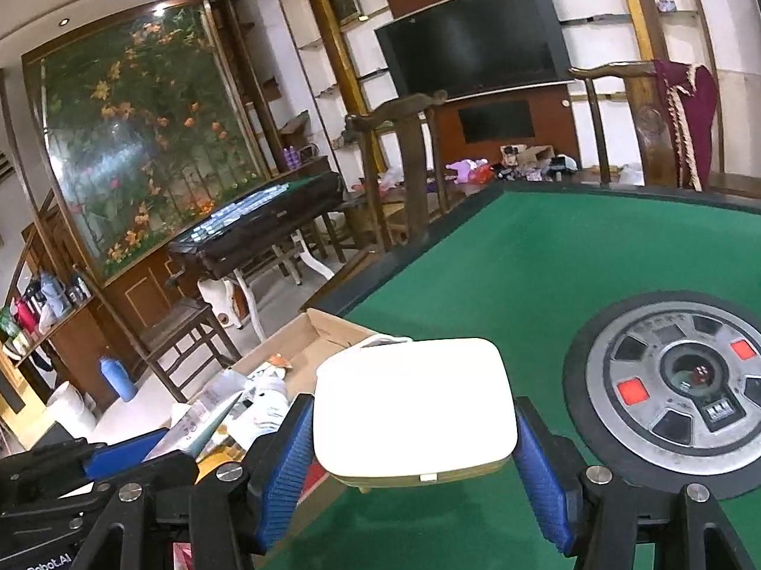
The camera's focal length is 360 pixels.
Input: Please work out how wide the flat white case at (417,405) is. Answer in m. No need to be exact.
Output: about 0.06 metres
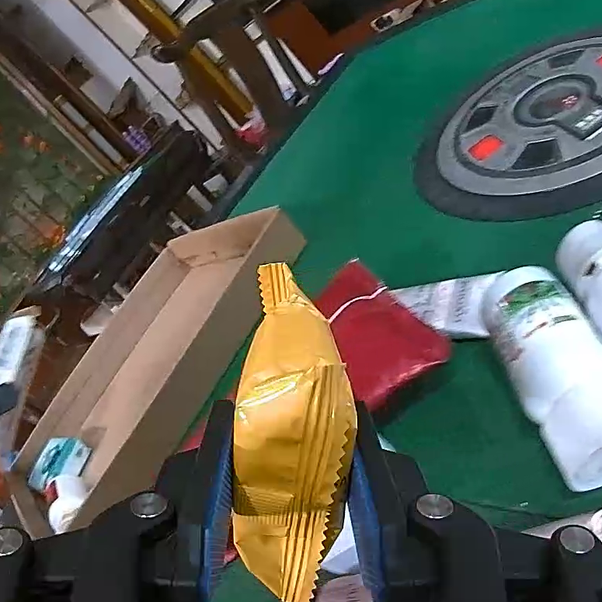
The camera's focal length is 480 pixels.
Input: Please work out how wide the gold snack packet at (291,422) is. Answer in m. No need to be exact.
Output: about 0.03 metres
